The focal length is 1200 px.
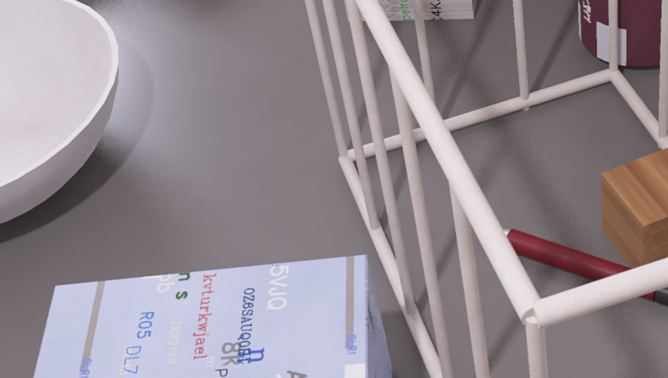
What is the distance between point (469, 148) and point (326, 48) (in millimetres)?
119

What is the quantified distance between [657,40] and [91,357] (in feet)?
1.049

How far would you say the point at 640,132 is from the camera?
57.7 centimetres

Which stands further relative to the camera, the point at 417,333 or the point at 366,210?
the point at 366,210

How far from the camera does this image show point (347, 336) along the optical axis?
16.76 inches

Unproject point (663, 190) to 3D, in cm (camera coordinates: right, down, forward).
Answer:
(13.7, 0.0, 50.0)

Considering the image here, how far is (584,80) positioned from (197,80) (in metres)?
0.211

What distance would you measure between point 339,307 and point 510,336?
0.330ft

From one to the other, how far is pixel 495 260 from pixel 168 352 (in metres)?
0.184

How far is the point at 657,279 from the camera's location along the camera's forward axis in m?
0.272

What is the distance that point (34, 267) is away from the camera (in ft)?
1.906

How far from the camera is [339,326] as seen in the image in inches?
16.92

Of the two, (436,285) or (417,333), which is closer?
(436,285)

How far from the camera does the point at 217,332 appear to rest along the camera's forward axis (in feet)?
1.434

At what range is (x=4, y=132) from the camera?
653 mm

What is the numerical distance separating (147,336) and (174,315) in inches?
0.50

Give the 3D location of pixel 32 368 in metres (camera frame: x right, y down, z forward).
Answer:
(-0.134, 0.080, 0.536)

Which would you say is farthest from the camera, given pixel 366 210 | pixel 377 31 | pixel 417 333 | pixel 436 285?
pixel 366 210

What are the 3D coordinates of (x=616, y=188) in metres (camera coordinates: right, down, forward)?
(0.119, 0.000, 0.505)

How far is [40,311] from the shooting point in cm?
55.9

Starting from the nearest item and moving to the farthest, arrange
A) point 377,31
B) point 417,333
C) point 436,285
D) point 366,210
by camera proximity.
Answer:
point 377,31 → point 436,285 → point 417,333 → point 366,210

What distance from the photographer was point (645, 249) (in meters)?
0.498
